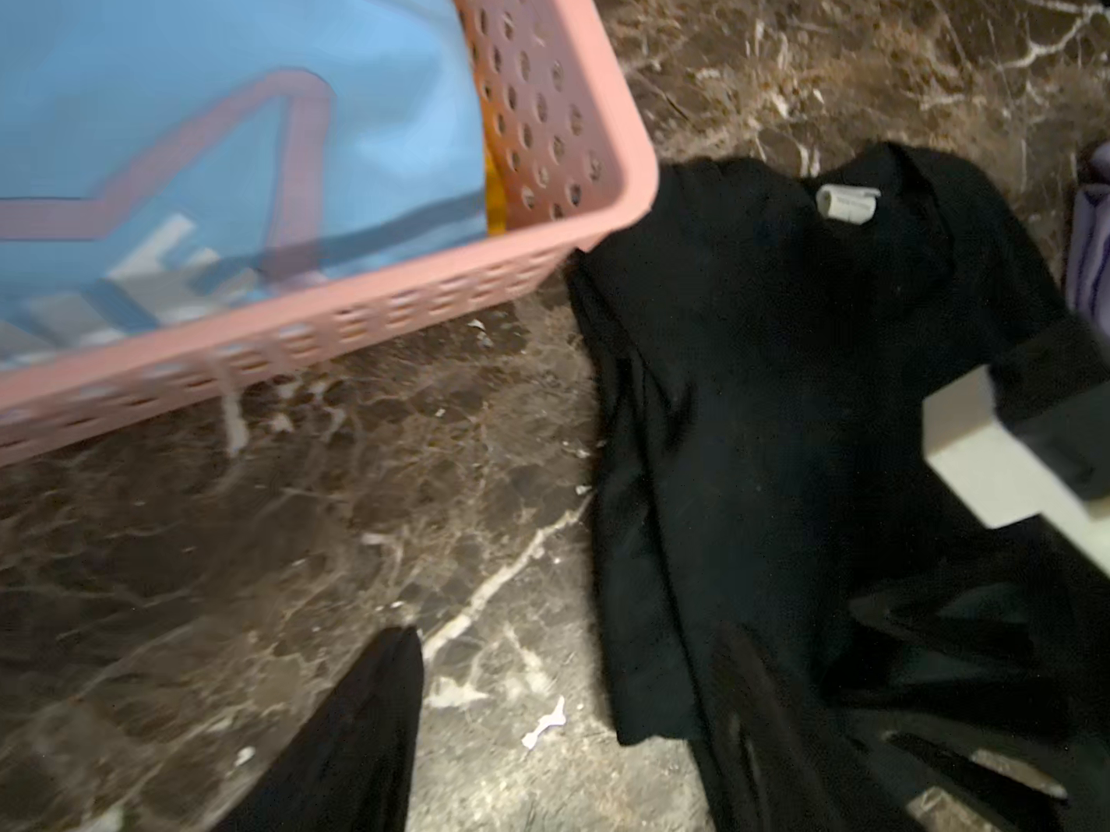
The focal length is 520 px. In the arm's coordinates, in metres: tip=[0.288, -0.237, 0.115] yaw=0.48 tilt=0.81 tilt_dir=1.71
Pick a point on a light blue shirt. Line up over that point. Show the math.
Light blue shirt: pixel (73, 60)
Going straight down, the gripper lands at: (473, 581)
Offset right in the picture ~ -0.127 m
Offset up in the picture ~ 0.138 m
Picture right, in the arm's axes = (cos(yaw), sin(yaw)) = (cos(0.48), sin(0.48)) = (0.887, 0.462)
Picture up, in the arm's axes = (-sin(yaw), cos(yaw)) = (-0.462, 0.887)
Move = offset right * picture right + offset up * picture up = -0.127 * (0.887, 0.462) + 0.138 * (-0.462, 0.887) = (-0.176, 0.064) m
Target = tip + move = (0.288, -0.237) + (-0.176, 0.064) = (0.112, -0.173) m
Distance to move = sqrt((-0.176)**2 + 0.064**2) = 0.187 m
Lined up before the move (within 0.02 m)? 0.187 >= 0.02, so no
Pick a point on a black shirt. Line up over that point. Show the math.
Black shirt: pixel (763, 341)
Going straight down, the gripper lands at: (473, 581)
Offset right in the picture ~ 0.126 m
Offset up in the picture ~ 0.092 m
Picture right, in the arm's axes = (cos(yaw), sin(yaw)) = (cos(0.48), sin(0.48)) = (0.887, 0.462)
Picture up, in the arm's axes = (-sin(yaw), cos(yaw)) = (-0.462, 0.887)
Move = offset right * picture right + offset up * picture up = 0.126 * (0.887, 0.462) + 0.092 * (-0.462, 0.887) = (0.069, 0.140) m
Target = tip + move = (0.288, -0.237) + (0.069, 0.140) = (0.357, -0.097) m
Distance to move = sqrt(0.069**2 + 0.140**2) = 0.156 m
Lined up before the move (within 0.02 m)? 0.156 >= 0.02, so no
